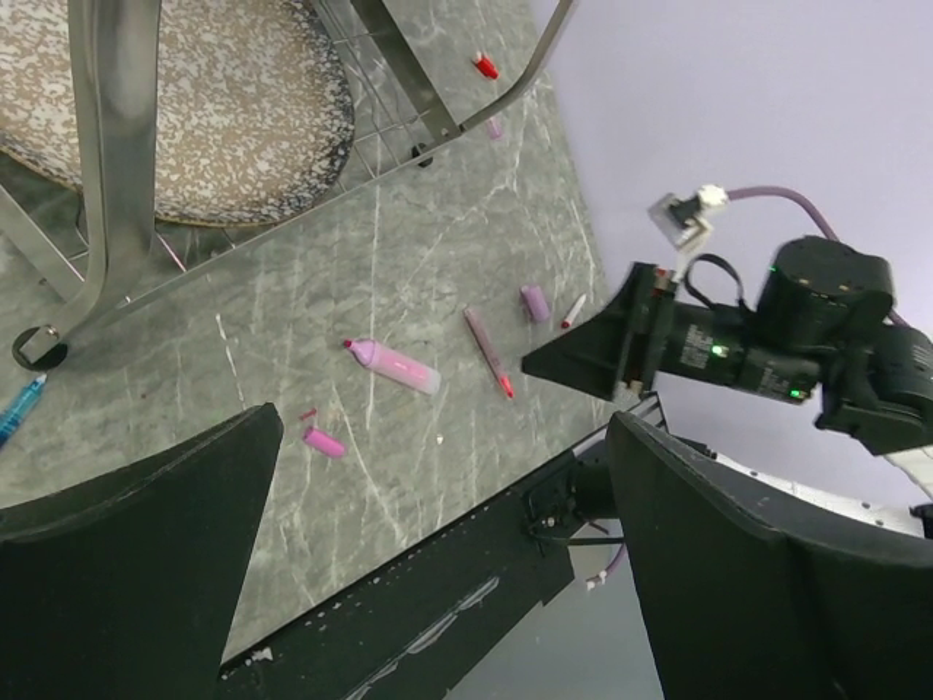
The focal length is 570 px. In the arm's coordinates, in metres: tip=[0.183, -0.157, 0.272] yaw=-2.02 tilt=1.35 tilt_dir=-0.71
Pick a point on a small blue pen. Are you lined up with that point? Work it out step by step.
Small blue pen: at (24, 407)
Where the gripper would land if lowered straight down: (104, 489)
Gap right in the picture: about -0.047 m
Gap up in the picture: about 0.037 m
Picture right, in the arm's axes = (cos(yaw), sin(yaw)) = (cos(-2.02), sin(-2.02)) = (-0.434, -0.901)
Picture up, in the arm's axes = (-sin(yaw), cos(yaw)) = (0.901, -0.434)
Move = gap right * picture right + gap up * picture up = -0.047 * (-0.434, -0.901) + 0.037 * (0.901, -0.434) = (0.054, 0.026) m
New position = tip + move = (0.183, -0.157) + (0.054, 0.026) = (0.237, -0.131) m
Length of the move = sqrt(0.054^2 + 0.026^2) = 0.060 m
Lined up (within 0.02 m)? 0.060 >= 0.02, so no
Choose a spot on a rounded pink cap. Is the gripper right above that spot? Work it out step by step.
Rounded pink cap: at (315, 438)
Where the gripper would land if lowered straight down: (104, 489)
Gap right in the picture: about 0.127 m
Gap up in the picture: about 0.049 m
Picture right, in the arm's axes = (cos(yaw), sin(yaw)) = (cos(-2.02), sin(-2.02)) = (-0.434, -0.901)
Picture up, in the arm's axes = (-sin(yaw), cos(yaw)) = (0.901, -0.434)
Move = gap right * picture right + gap up * picture up = 0.127 * (-0.434, -0.901) + 0.049 * (0.901, -0.434) = (-0.011, -0.136) m
New position = tip + move = (0.183, -0.157) + (-0.011, -0.136) = (0.172, -0.293) m
Length of the move = sqrt((-0.011)^2 + (-0.136)^2) = 0.136 m
Lined up (within 0.02 m)? 0.136 >= 0.02, so no
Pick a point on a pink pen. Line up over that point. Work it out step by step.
Pink pen: at (371, 353)
Where the gripper would land if lowered straight down: (104, 489)
Gap right in the picture: about 0.170 m
Gap up in the picture: about 0.126 m
Picture right, in the arm's axes = (cos(yaw), sin(yaw)) = (cos(-2.02), sin(-2.02)) = (-0.434, -0.901)
Picture up, in the arm's axes = (-sin(yaw), cos(yaw)) = (0.901, -0.434)
Move = gap right * picture right + gap up * picture up = 0.170 * (-0.434, -0.901) + 0.126 * (0.901, -0.434) = (0.040, -0.208) m
New position = tip + move = (0.183, -0.157) + (0.040, -0.208) = (0.223, -0.365) m
Length of the move = sqrt(0.040^2 + (-0.208)^2) = 0.212 m
Lined up before the move (within 0.02 m)? 0.212 >= 0.02, so no
